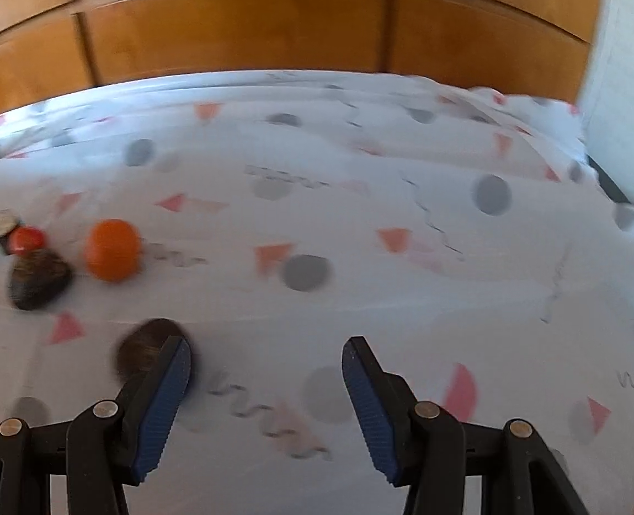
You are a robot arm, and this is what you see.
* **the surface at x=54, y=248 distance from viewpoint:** 7.8 inches.
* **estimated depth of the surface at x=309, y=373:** 6.4 inches.
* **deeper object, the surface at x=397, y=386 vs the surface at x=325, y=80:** The surface at x=325, y=80.
